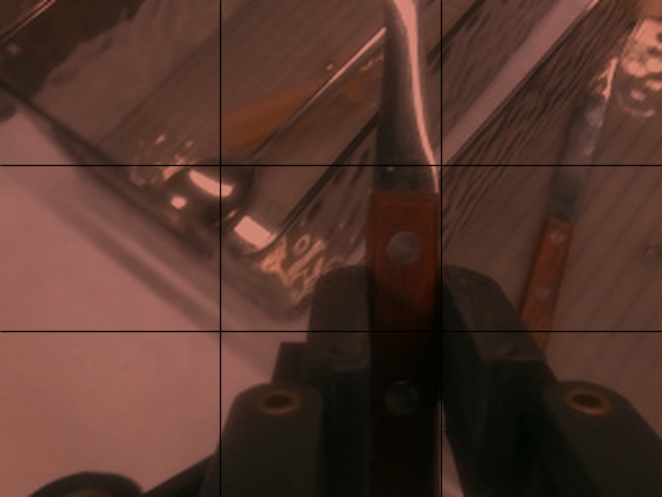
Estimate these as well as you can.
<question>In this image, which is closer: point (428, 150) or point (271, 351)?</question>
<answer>point (428, 150)</answer>
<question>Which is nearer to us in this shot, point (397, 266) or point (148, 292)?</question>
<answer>point (397, 266)</answer>
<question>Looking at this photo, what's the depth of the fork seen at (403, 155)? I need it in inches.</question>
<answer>3.5</answer>
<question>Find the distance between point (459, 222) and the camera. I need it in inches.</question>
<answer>9.8</answer>
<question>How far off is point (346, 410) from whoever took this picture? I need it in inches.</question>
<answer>2.7</answer>
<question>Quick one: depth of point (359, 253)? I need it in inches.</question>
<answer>10.1</answer>
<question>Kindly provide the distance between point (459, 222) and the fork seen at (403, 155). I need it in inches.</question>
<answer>6.6</answer>
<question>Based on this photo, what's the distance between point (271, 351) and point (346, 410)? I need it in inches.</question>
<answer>7.1</answer>
